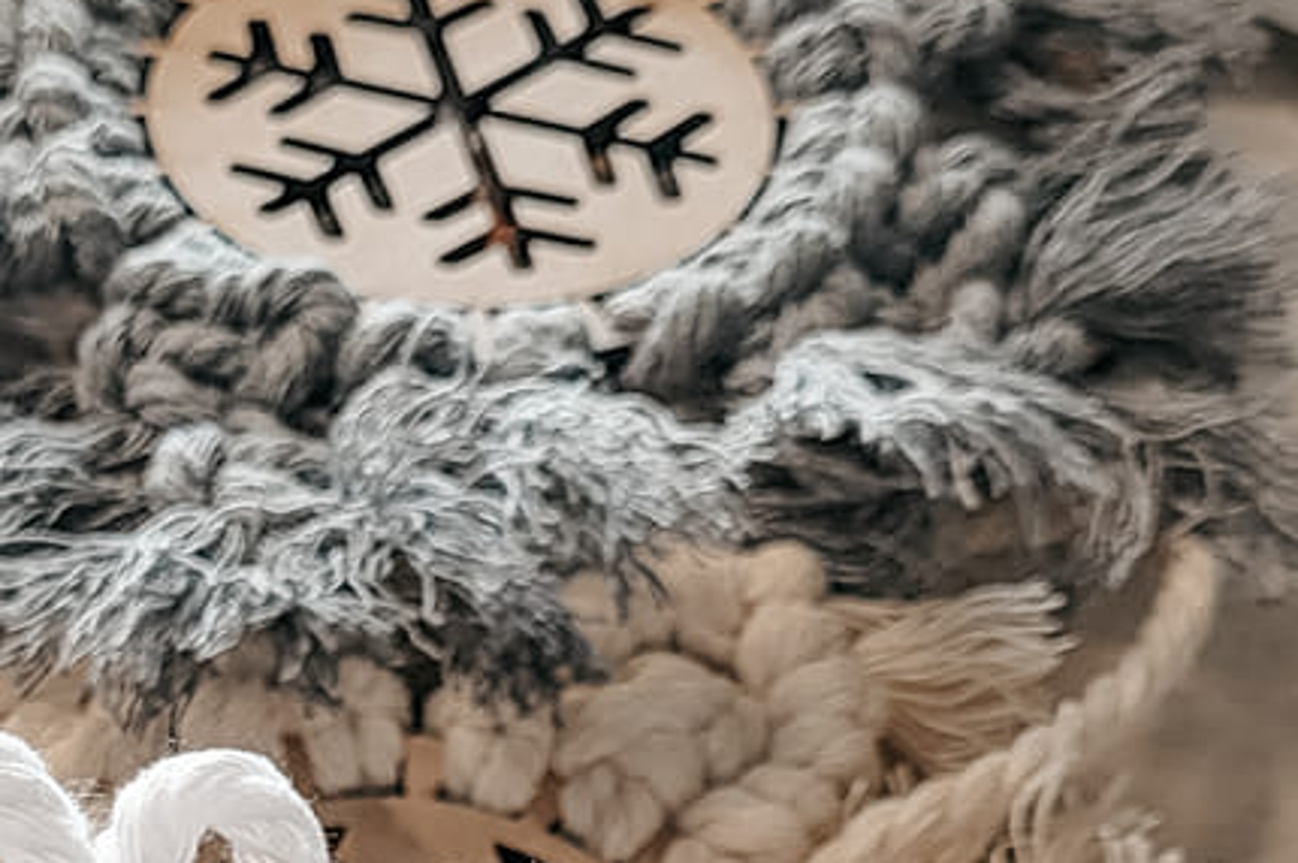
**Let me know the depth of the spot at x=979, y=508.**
Approx. 36.9 cm

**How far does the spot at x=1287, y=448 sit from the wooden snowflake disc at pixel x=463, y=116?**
Approx. 8.2 cm

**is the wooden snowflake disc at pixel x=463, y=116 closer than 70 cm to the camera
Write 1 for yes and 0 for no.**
1

